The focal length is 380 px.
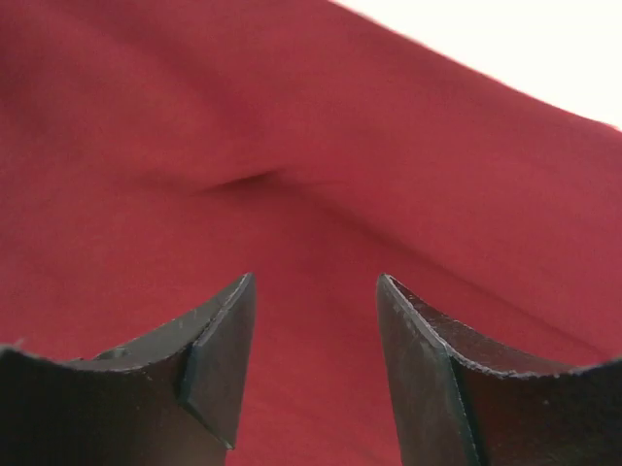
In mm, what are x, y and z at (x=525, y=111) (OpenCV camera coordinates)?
(116, -72, 212)

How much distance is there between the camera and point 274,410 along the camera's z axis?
24.9 cm

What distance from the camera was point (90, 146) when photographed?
0.252 metres

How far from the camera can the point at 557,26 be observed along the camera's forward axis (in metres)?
0.207

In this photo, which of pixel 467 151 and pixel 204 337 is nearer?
pixel 204 337

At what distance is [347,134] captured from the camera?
22.7 centimetres

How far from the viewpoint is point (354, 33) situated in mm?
222

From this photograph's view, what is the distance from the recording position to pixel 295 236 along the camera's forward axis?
23.7 cm

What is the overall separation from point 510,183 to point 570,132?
0.138 ft

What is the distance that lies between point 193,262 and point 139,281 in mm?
42

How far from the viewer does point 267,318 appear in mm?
244

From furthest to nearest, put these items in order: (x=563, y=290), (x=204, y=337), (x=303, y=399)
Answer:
1. (x=303, y=399)
2. (x=563, y=290)
3. (x=204, y=337)

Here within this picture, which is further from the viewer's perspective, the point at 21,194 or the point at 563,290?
the point at 21,194

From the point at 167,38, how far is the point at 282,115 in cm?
8.9

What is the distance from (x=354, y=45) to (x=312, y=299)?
0.506 feet

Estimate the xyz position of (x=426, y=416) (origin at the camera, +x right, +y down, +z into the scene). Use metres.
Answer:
(0.023, 0.039, 0.083)

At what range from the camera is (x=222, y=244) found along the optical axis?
9.63 inches
